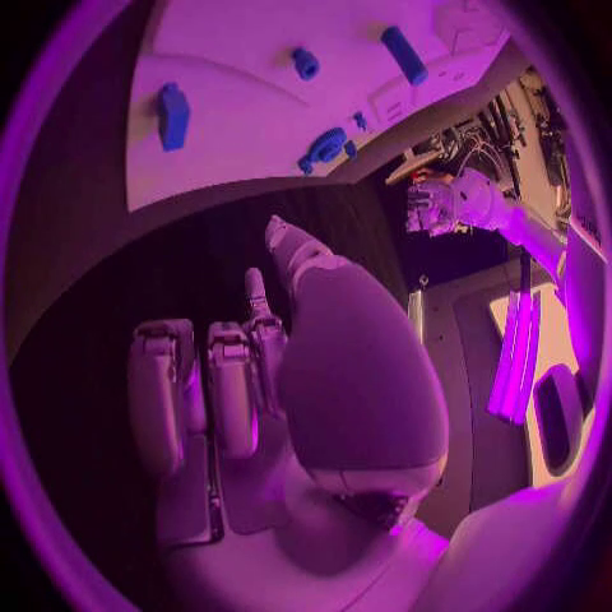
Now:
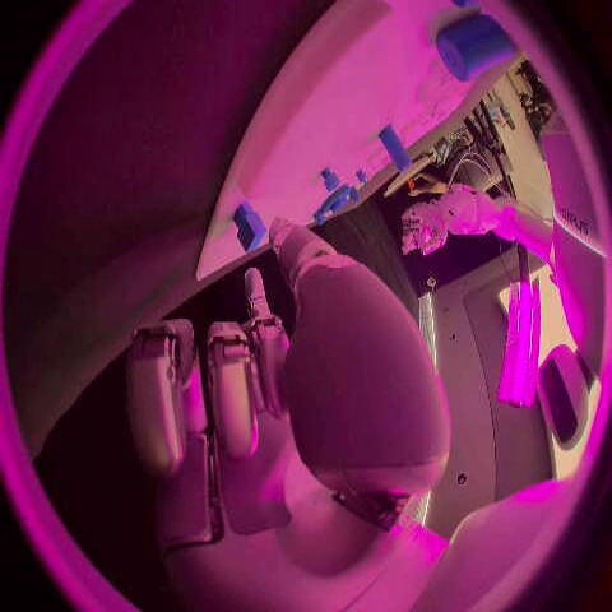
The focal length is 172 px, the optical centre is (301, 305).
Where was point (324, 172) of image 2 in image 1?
[296, 52]
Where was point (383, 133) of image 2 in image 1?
[389, 34]
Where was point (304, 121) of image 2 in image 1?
out of view
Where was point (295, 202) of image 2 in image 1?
[265, 118]
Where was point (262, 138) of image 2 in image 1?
out of view
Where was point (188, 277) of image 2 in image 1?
[117, 205]
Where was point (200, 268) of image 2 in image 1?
[131, 192]
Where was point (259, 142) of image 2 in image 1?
out of view
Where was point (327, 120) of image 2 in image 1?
out of view
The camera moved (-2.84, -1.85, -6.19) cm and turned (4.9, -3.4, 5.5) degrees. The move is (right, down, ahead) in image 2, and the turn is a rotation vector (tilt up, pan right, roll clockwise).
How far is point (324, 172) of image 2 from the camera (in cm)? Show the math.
Match in image 1: (296, 52)
Lens distortion: too large to triangulate
Depth by eye ≈ 12.8 cm
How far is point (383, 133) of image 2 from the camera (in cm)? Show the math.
Match in image 1: (389, 34)
Lens distortion: too large to triangulate
Depth by eye ≈ 11.8 cm
